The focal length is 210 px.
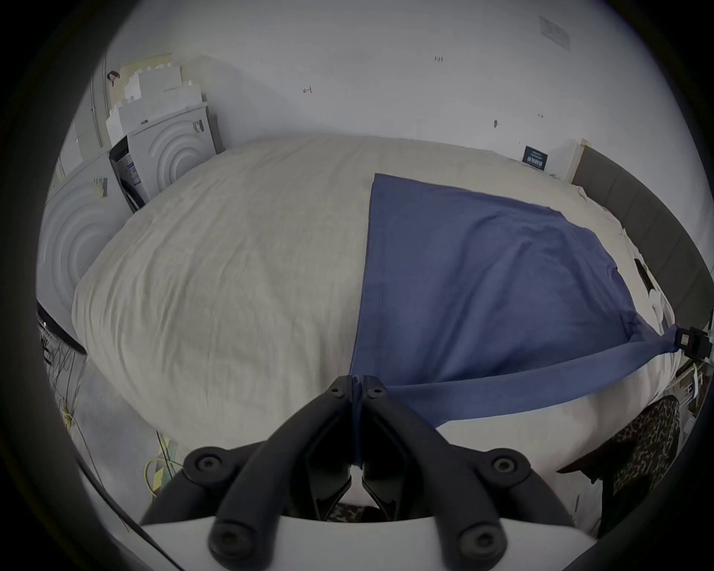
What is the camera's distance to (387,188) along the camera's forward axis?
381mm

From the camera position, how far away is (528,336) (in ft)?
0.594

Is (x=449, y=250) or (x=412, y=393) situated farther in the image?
(x=449, y=250)

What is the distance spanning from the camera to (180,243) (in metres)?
0.303

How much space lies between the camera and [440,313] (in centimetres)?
20.3

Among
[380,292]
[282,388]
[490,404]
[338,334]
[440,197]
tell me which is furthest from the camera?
[440,197]

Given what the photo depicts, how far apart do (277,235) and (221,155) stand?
0.933 m

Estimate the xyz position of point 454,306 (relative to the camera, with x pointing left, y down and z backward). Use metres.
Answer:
(-0.102, 0.021, -0.208)

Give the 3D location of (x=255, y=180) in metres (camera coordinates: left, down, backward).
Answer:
(0.263, -0.273, -0.457)

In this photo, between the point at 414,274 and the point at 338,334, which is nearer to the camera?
the point at 338,334

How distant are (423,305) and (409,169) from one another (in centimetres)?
42.3

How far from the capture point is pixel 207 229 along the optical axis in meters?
0.323

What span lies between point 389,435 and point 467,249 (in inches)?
10.34

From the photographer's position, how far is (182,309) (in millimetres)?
216

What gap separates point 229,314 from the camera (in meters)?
0.213

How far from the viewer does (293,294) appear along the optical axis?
23.2cm

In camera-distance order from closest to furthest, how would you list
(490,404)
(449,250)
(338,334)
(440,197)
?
(490,404)
(338,334)
(449,250)
(440,197)

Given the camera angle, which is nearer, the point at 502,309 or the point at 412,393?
the point at 412,393

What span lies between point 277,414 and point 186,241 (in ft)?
1.156

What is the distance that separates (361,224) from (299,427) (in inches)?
11.48

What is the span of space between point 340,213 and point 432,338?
0.813 ft

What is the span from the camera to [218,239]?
302 millimetres

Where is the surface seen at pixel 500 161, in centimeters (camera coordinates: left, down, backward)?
(-64.9, -56.9, -70.2)
